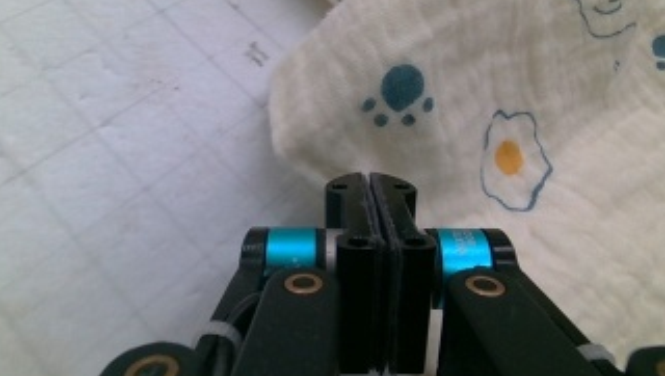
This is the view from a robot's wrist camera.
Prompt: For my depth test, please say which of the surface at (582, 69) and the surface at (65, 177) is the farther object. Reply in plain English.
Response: Of the surface at (582, 69) and the surface at (65, 177), the one sitting further away is the surface at (582, 69).

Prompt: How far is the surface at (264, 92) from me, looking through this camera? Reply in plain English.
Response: The surface at (264, 92) sits 13.3 cm from the camera.

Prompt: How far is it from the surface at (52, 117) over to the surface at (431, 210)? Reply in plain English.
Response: Measured point to point, the surface at (52, 117) and the surface at (431, 210) are 10.1 cm apart.

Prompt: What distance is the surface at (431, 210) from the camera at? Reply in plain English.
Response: The estimated depth of the surface at (431, 210) from the camera is 10.8 cm.

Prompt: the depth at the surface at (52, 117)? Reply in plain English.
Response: In camera coordinates, the surface at (52, 117) has a depth of 11.8 cm.

